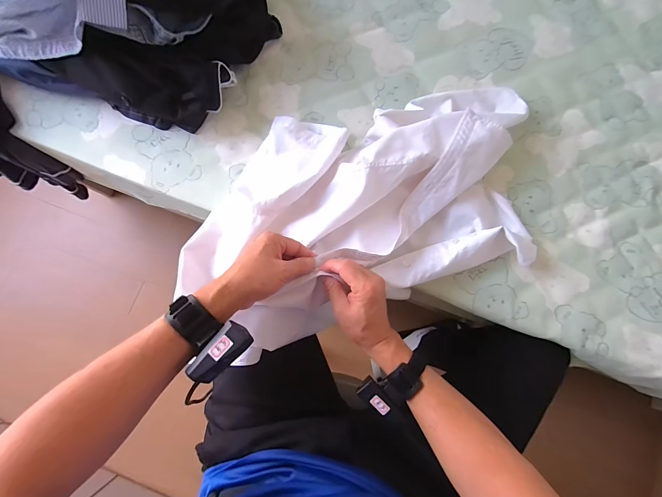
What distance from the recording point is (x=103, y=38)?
1.562ft

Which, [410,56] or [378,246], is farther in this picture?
[410,56]

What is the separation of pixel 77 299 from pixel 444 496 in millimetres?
1512

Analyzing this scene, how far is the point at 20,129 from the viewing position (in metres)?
0.579

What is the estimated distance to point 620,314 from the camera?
0.511 m

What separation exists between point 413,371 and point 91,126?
0.705m

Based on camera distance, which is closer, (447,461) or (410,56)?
(447,461)

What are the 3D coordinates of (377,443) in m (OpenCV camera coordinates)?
(0.062, 0.260, 0.401)

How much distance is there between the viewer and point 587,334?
50.5cm

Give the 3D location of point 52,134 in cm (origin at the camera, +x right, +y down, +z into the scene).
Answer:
(-53.2, -21.8, 57.6)

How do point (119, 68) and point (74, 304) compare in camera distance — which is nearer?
point (119, 68)

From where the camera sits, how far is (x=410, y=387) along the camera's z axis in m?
0.373

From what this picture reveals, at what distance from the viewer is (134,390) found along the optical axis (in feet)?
0.966

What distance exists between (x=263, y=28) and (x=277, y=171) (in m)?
0.300

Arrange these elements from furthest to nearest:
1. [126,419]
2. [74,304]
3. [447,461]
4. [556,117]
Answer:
[74,304] > [556,117] > [447,461] > [126,419]

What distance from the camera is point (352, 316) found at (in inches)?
15.50

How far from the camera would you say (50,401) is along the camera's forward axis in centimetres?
26.1

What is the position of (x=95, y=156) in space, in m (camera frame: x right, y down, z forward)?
(-0.440, -0.172, 0.565)

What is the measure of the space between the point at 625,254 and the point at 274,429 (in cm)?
66.5

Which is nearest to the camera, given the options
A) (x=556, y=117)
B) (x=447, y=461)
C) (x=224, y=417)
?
(x=447, y=461)

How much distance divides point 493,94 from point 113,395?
0.724 meters

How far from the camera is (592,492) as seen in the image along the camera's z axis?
109.6 cm

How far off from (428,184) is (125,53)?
21.20 inches
